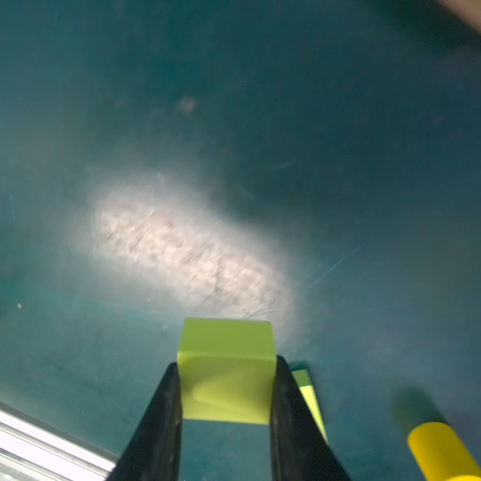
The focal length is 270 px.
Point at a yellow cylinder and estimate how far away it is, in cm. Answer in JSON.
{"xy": [444, 459], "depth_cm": 16.4}
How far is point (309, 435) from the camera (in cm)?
6.3
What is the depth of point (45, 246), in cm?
17.3
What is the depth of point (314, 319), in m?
0.170
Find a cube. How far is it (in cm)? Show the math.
Position in the image: (225, 356)
Edges: (178, 367), (275, 373)
Apparent size = √((275 − 178)² + (373 − 367)²) = 97 px
Physical size ≈ 2.8 cm
Distance from the camera = focal length × physical size ÷ apparent size = 270 × 2.8 ÷ 97 = 7.8 cm
